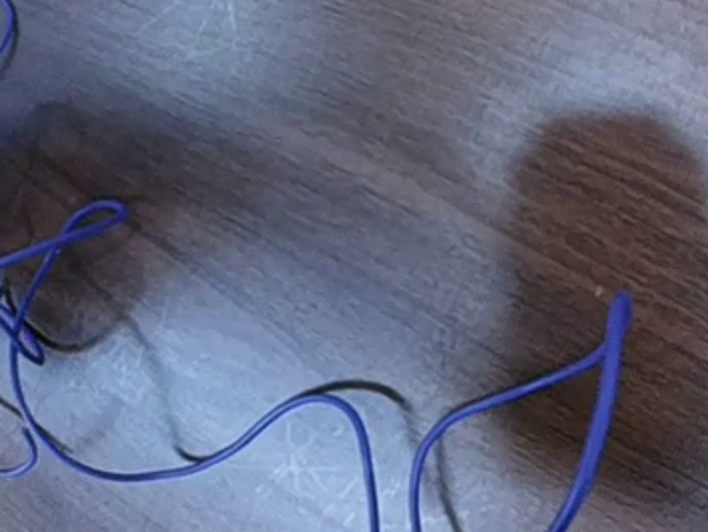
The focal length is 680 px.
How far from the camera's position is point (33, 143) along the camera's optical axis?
16.7 centimetres

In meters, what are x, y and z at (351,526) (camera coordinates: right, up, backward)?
(-0.001, -0.058, -0.143)

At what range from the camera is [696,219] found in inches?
4.43

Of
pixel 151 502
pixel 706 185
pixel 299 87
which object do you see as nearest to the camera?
pixel 706 185

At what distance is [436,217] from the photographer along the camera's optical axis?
0.130 metres

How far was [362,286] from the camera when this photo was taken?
13.7cm

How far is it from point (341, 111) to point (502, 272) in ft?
0.149

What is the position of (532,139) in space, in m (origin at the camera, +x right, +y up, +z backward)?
(0.033, 0.023, -0.122)

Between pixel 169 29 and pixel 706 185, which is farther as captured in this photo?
pixel 169 29

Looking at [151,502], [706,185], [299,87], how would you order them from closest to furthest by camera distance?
[706,185], [299,87], [151,502]

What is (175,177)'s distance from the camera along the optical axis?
0.495 feet

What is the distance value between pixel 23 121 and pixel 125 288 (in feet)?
0.187

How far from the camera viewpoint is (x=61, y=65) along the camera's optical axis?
6.37 inches

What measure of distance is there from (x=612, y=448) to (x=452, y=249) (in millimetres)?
50

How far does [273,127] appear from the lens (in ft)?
0.462

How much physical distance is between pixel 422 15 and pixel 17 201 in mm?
119

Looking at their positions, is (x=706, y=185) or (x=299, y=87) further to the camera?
(x=299, y=87)

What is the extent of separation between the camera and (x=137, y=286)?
15.8cm

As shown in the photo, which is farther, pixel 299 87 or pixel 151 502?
pixel 151 502

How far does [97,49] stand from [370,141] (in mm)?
78

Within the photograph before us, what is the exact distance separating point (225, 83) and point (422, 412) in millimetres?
82

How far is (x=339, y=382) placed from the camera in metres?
0.141

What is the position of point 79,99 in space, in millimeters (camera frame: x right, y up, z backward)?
(-70, 41, -160)
